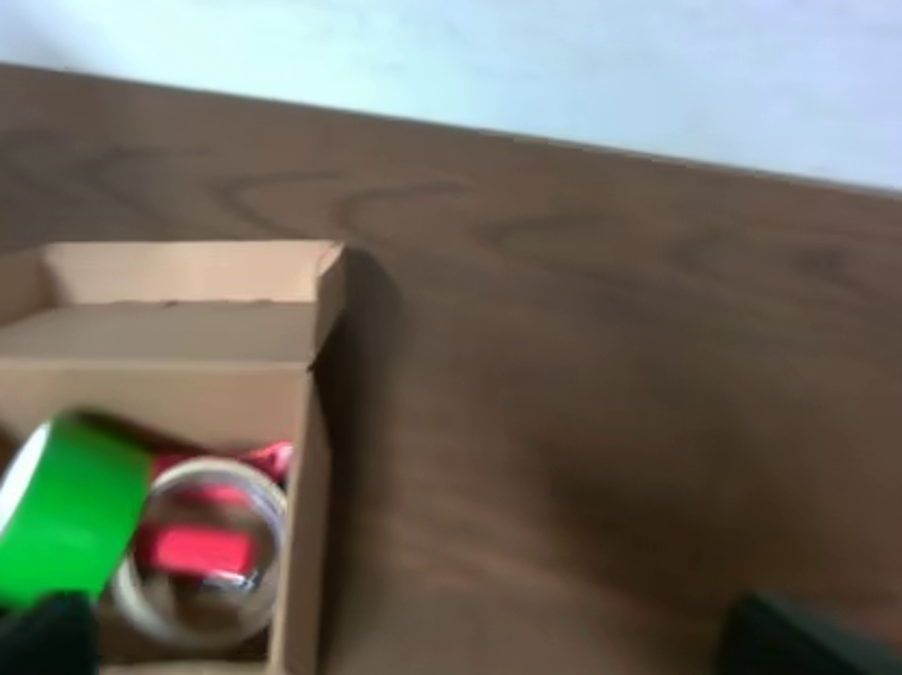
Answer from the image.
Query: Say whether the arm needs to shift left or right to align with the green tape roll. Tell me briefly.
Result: It's left for the green tape roll.
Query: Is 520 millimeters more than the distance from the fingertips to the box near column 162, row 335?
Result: yes
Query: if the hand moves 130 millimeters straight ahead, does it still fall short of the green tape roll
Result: yes
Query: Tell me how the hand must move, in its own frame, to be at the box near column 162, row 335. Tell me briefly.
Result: Go 131 millimeters left, 60 millimeters down and 279 millimeters forward.
